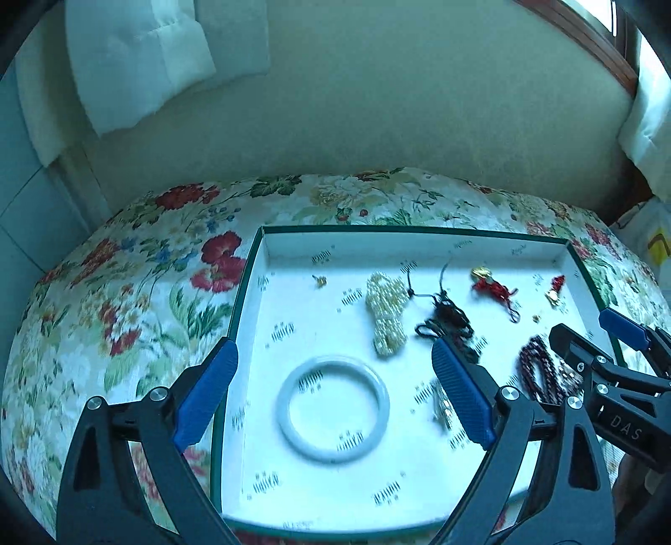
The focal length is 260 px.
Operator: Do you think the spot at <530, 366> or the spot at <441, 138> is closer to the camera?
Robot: The spot at <530, 366>.
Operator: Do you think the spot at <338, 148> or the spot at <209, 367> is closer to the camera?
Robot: The spot at <209, 367>.
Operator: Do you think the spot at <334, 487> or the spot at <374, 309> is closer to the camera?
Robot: The spot at <334, 487>.
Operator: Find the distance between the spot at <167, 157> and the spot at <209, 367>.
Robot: About 0.432 m.
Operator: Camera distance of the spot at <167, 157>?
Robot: About 0.350 m.
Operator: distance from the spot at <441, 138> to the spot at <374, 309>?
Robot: About 0.342 m.
